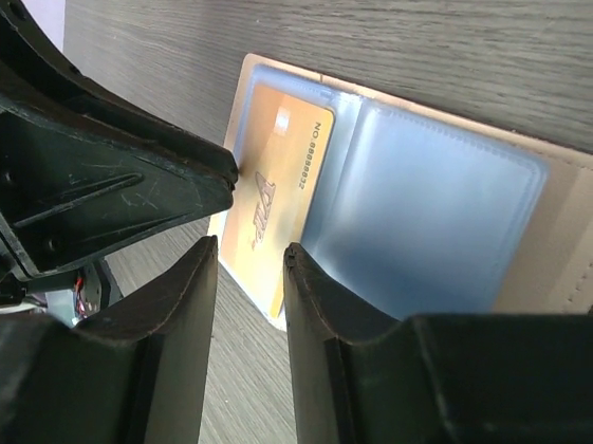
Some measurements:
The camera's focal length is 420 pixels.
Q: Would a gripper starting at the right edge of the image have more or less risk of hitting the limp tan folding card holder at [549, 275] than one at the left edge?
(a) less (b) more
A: (b)
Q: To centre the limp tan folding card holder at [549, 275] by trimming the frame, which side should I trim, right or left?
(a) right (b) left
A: (b)
